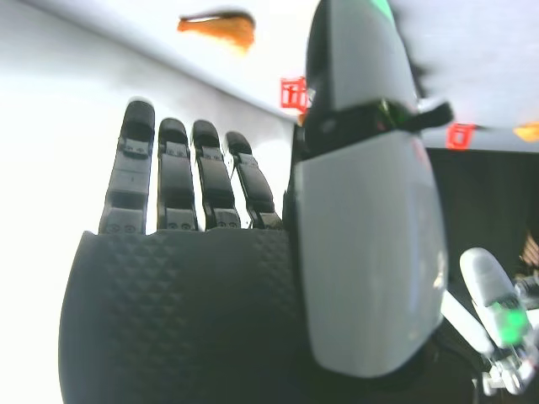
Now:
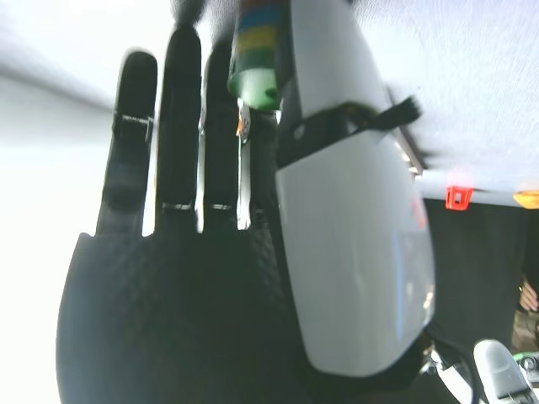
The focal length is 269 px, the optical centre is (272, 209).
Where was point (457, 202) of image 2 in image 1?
[459, 142]
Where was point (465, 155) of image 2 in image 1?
[462, 69]
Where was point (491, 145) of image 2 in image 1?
[486, 49]
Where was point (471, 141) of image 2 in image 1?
[466, 45]
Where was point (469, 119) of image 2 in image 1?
[461, 7]
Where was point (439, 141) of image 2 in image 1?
[434, 49]
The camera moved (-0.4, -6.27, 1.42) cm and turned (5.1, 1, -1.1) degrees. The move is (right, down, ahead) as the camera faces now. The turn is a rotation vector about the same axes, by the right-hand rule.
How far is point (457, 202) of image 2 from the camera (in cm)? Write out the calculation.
Same point in image 1: (459, 142)
Lens distortion: too large to triangulate
Estimated depth ≈ 50.8 cm
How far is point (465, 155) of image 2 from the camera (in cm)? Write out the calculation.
Same point in image 1: (462, 69)
Lens distortion: too large to triangulate
Estimated depth ≈ 27.4 cm
